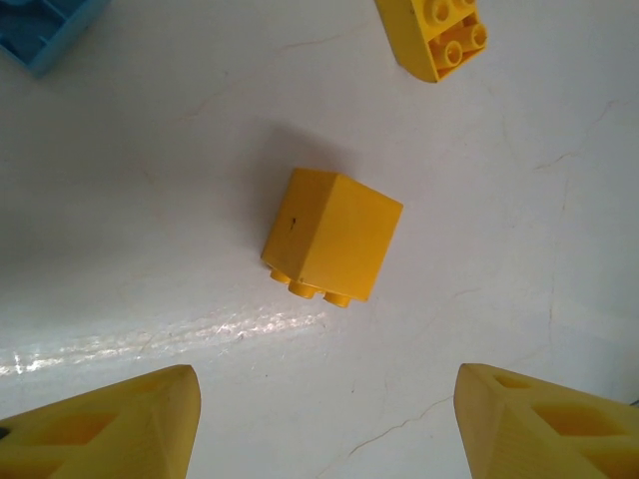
[request] If the yellow lego @ x=331, y=236 should be pushed away from the light blue lego @ x=45, y=30, do the fingers go on its left or right side in the camera image?
[reply] left
[request] From the camera, which is not to the right of the other, the yellow lego @ x=331, y=236 or the light blue lego @ x=45, y=30?
[reply] the light blue lego
